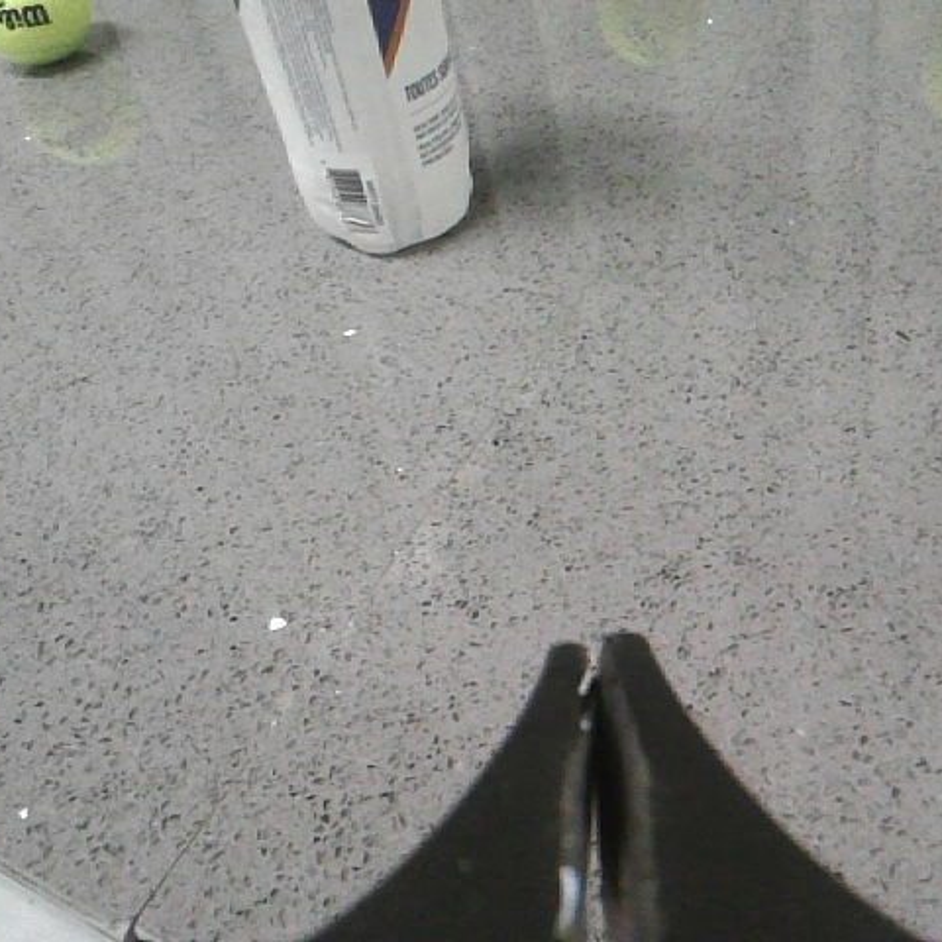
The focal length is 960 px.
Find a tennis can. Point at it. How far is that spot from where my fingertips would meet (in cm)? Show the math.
Where the fingertips would meet: pixel (620, 713), depth ≈ 11.7 cm
Tennis can: pixel (367, 118), depth ≈ 36.3 cm
Forward = object depth - fingertip depth = 36.3 - 11.7 = 24.6 cm
Right of the fingertips ≈ -8.8 cm
Down from the fingertips ≈ -15.5 cm
Straight-line distance = √(forward² + right² + down²) = √(24.6² + (-8.8)² + (-15.5)²) = 30.4 cm
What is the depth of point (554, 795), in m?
0.080
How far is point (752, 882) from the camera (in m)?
0.065
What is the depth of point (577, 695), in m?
0.097
